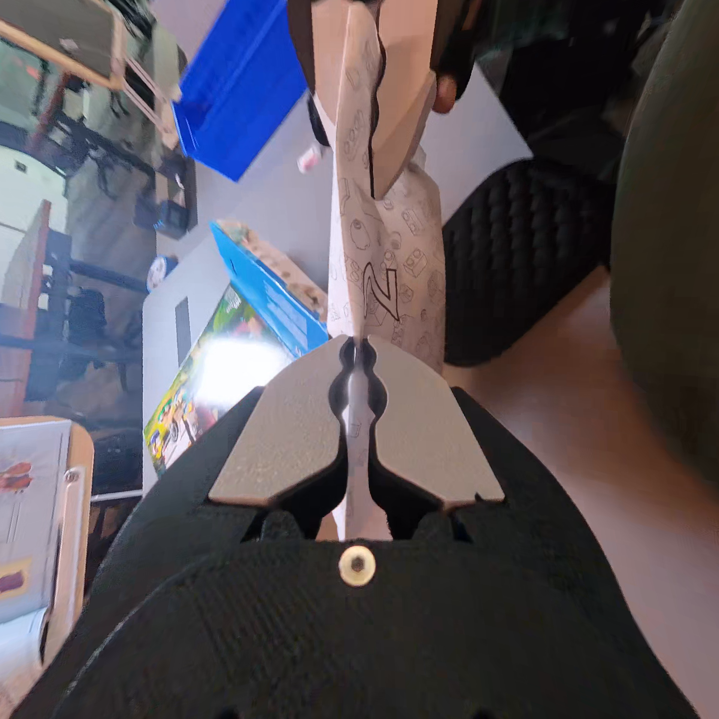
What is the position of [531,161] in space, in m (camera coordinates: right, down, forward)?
(0.147, -0.169, 0.258)

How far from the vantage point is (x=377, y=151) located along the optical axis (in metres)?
0.144

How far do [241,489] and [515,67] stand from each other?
2.092 feet

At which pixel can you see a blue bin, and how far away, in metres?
[237,89], 0.495 metres

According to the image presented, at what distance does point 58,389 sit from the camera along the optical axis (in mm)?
2881

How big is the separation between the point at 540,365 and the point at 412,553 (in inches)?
9.53

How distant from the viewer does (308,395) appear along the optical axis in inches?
3.63

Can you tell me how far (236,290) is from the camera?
364mm

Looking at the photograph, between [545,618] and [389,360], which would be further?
[389,360]

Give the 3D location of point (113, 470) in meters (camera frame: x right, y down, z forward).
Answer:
(-1.459, 0.661, 1.790)

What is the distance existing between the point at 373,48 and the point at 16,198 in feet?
21.139

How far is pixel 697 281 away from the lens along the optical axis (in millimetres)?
160

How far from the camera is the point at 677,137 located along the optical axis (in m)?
0.160

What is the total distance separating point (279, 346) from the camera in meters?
0.306

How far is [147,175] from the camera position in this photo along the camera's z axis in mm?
2711

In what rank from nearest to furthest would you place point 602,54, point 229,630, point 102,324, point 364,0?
point 229,630, point 364,0, point 602,54, point 102,324

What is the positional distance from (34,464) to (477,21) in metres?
0.539

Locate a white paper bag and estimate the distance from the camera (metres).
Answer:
[389,249], 0.157 metres

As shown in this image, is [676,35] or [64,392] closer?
[676,35]
